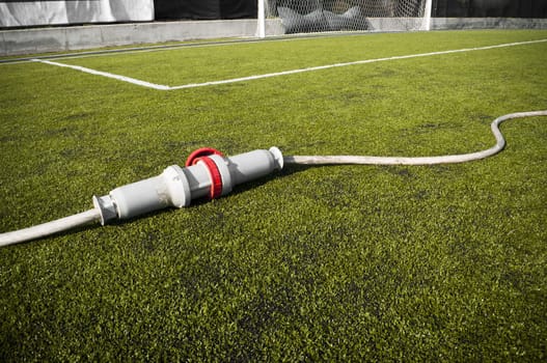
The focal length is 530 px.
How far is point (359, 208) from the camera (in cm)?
136.2
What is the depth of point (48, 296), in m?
1.093
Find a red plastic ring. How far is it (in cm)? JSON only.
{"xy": [213, 176], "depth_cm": 135.1}
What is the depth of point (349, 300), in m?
1.077
